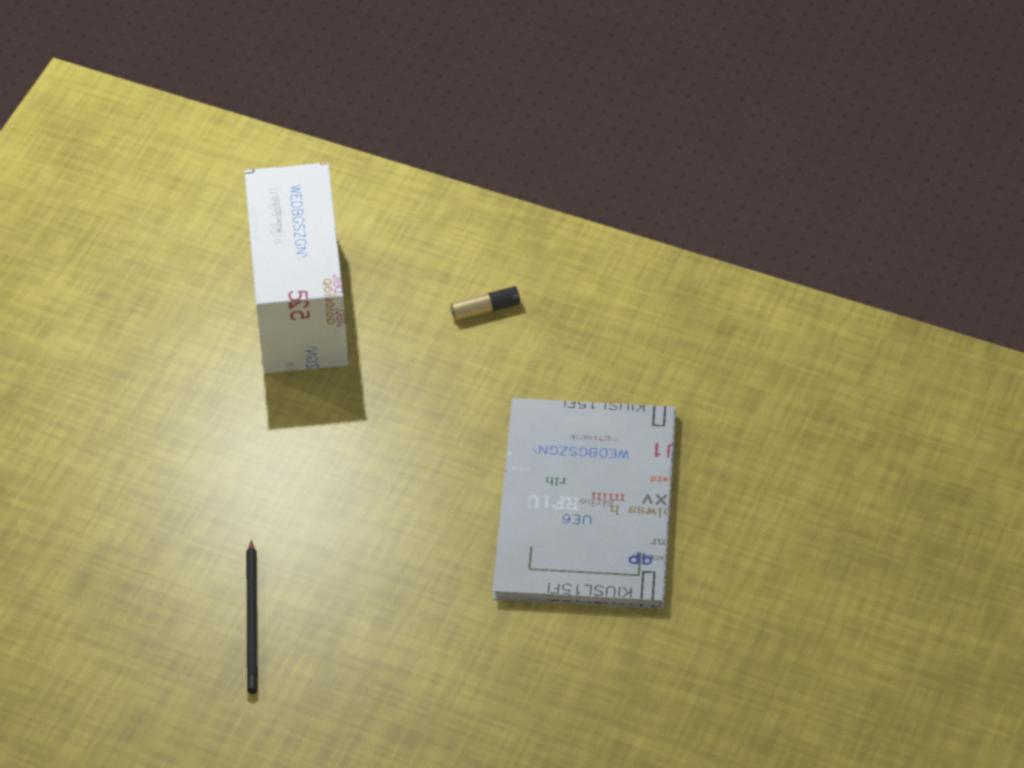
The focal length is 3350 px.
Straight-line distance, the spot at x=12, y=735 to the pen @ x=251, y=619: 18 cm.
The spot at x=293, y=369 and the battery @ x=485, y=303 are 15 cm apart.
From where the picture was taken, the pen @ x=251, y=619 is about 227 cm away.
